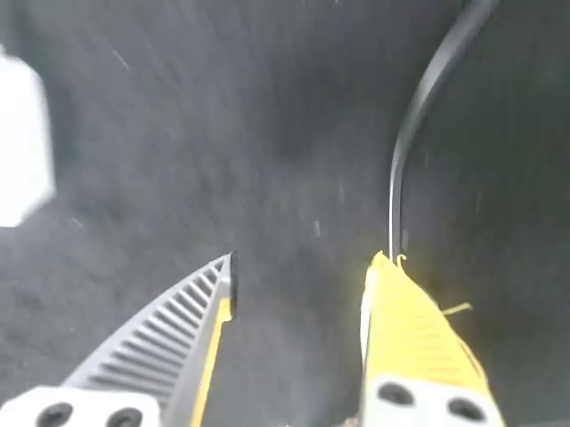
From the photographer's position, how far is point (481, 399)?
0.238ft

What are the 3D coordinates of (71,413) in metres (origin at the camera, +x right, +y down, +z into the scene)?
(-0.034, 0.035, 0.069)

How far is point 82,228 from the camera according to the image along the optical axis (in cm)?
15.8

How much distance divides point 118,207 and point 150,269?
3.0cm

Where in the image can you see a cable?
(418,107)

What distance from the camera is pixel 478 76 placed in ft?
0.46

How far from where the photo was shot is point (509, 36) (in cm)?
13.4

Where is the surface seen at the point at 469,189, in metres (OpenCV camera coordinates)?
(0.075, -0.007, 0.157)

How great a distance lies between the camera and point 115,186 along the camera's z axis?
15.0 cm

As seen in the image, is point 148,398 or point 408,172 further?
point 408,172

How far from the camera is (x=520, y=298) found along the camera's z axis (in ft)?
0.59

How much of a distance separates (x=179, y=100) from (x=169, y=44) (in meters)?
0.02

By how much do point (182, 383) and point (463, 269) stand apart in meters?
0.14

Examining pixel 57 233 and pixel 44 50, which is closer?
pixel 44 50

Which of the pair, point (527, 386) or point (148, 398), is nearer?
point (148, 398)

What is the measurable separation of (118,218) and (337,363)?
120 millimetres

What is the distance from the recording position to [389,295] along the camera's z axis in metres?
0.10

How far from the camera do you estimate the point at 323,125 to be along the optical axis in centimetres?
14.3
